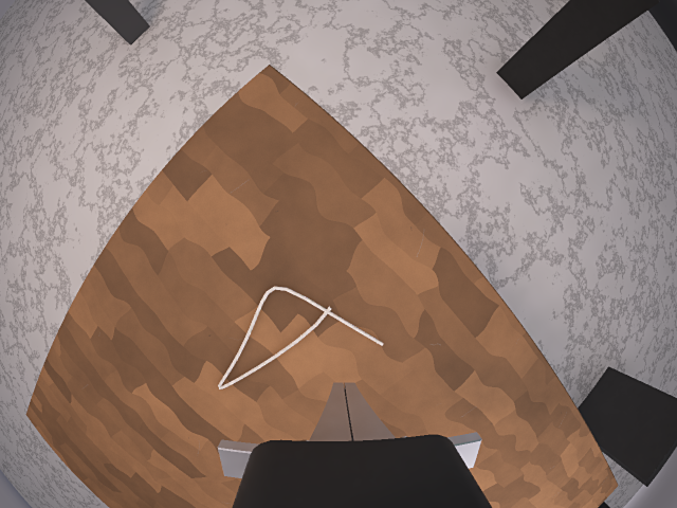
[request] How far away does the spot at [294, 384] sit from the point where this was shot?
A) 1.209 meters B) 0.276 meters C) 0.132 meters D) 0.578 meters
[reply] B) 0.276 meters
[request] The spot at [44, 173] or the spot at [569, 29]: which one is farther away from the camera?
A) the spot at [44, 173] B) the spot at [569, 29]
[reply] A) the spot at [44, 173]
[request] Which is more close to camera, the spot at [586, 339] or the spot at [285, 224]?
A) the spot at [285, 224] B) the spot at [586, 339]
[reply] A) the spot at [285, 224]
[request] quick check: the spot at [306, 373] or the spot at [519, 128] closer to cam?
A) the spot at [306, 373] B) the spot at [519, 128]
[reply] A) the spot at [306, 373]
